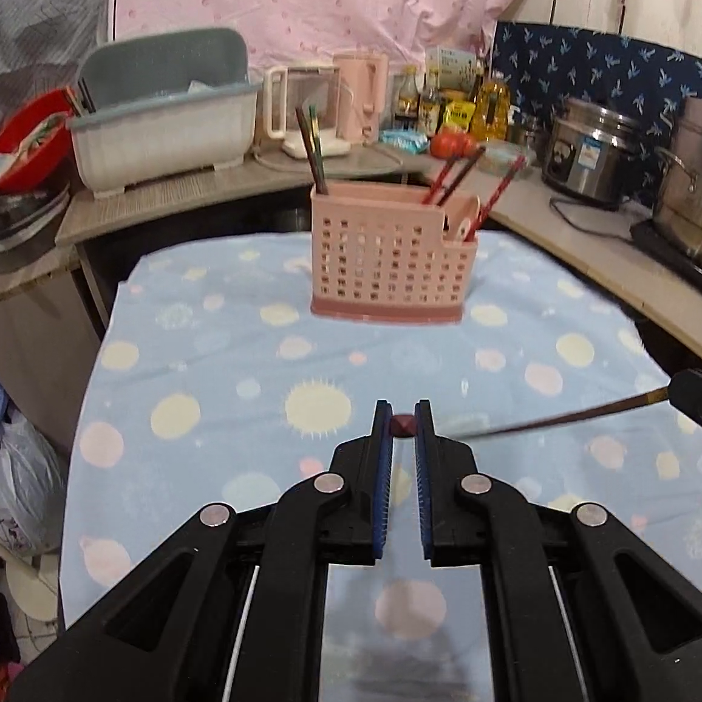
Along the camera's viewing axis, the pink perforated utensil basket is 40.1 cm out.
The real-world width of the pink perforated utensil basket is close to 18.2 cm.
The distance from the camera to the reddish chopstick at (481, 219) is 42.3 cm.
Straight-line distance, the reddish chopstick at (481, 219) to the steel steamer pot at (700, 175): 51.1 cm.
